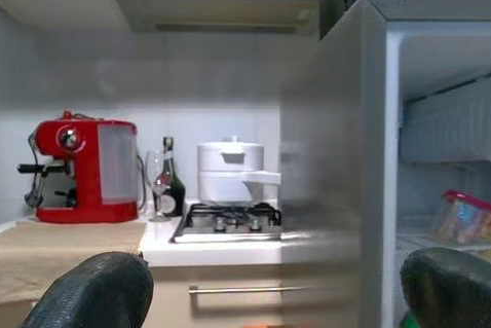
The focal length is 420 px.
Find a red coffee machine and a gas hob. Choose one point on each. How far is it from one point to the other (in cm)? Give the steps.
Red coffee machine: at (91, 149), depth ≈ 100.6 cm
Gas hob: at (205, 223), depth ≈ 93.1 cm
Gap across the image ≈ 33.5 cm
Depth gap = 100.6 - 93.1 = 7.5 cm
Distance = √(gap across the image² + depth gap²) = √(33.5² + 7.5²) = 34.3 cm
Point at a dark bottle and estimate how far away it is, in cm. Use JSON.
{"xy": [172, 199], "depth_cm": 113.0}
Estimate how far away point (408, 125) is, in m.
0.65
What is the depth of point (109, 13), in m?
1.03
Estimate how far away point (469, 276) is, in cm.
7.8
